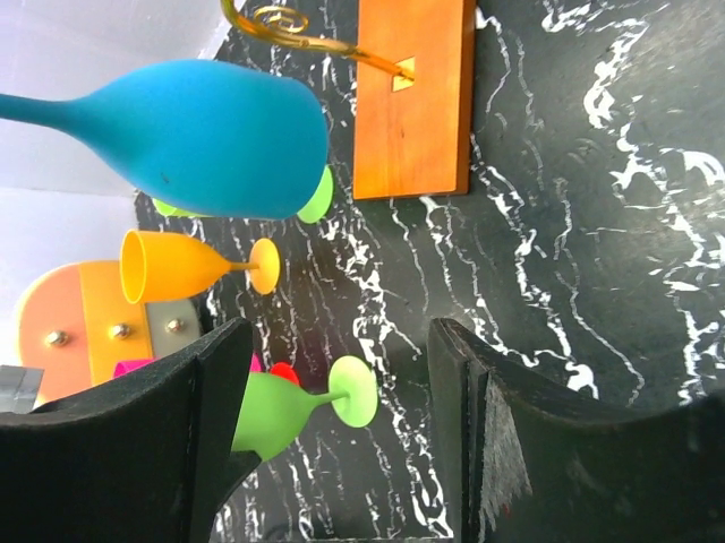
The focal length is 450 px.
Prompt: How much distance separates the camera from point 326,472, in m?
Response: about 0.507 m

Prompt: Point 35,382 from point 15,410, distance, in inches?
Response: about 0.6 in

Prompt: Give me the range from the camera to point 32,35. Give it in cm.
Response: about 62.0 cm

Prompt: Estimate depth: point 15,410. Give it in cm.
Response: about 23.7 cm

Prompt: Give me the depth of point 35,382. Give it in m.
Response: about 0.248 m

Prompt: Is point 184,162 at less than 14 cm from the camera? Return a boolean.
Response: false

